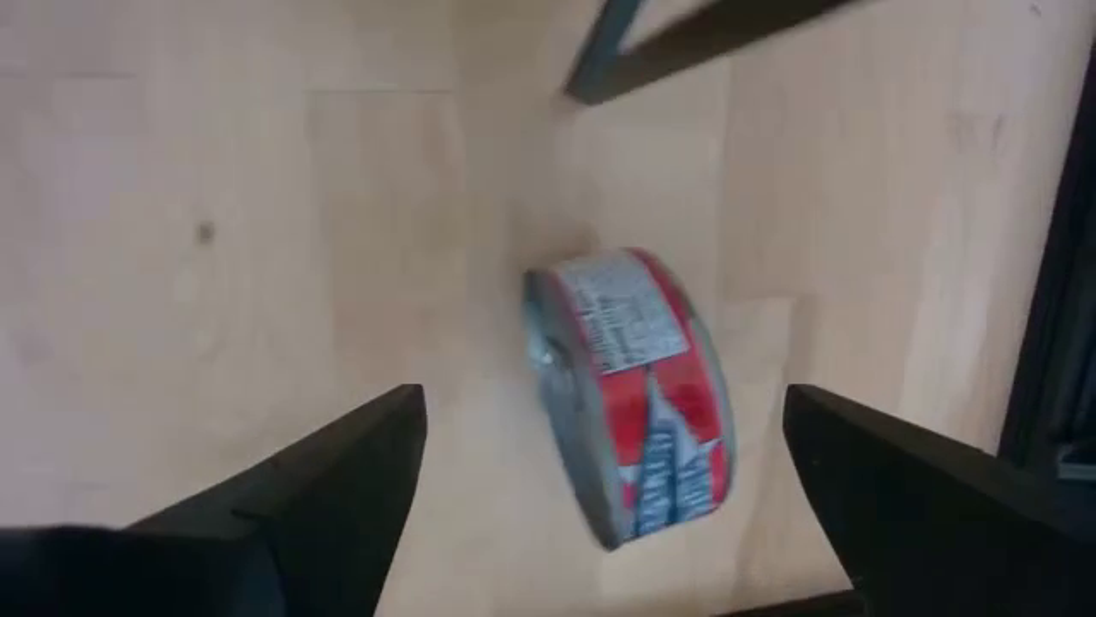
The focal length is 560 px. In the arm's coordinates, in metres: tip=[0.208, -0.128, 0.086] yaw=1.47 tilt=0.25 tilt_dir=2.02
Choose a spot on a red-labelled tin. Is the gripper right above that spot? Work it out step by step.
Red-labelled tin: at (622, 353)
Where the gripper would land: (524, 304)
Gap right in the image ~ 0.011 m
Gap up in the image ~ 0.004 m
Image right, in the arm's axes = (cos(yaw), sin(yaw)) = (cos(1.47), sin(1.47)) = (0.101, 0.995)
Image up, in the arm's axes = (-sin(yaw), cos(yaw)) = (-0.995, 0.101)
Move = gap right * image right + gap up * image up = 0.011 * (0.101, 0.995) + 0.004 * (-0.995, 0.101) = (-0.003, 0.011) m
Goal = tip + move = (0.208, -0.128) + (-0.003, 0.011) = (0.205, -0.117) m
Length of the move = sqrt((-0.003)**2 + 0.011**2) = 0.011 m
Lined up (within 0.02 m)? 0.011 < 0.02, so yes
